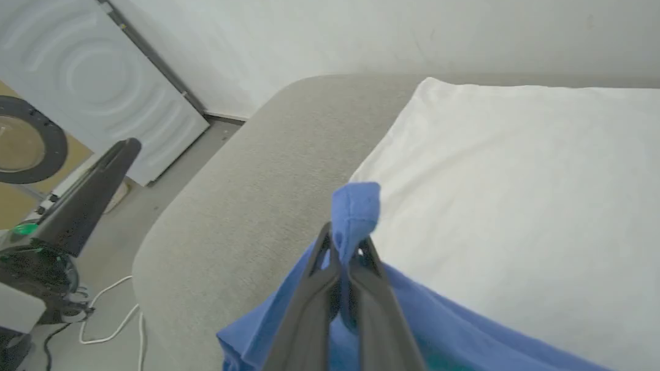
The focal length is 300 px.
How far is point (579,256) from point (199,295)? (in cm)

35.0 cm

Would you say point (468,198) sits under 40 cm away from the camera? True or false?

true

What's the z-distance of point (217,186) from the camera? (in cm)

45.1 cm

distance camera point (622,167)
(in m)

0.209 m

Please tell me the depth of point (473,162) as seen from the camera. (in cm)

26.9 cm

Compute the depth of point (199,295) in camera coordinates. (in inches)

13.2 in

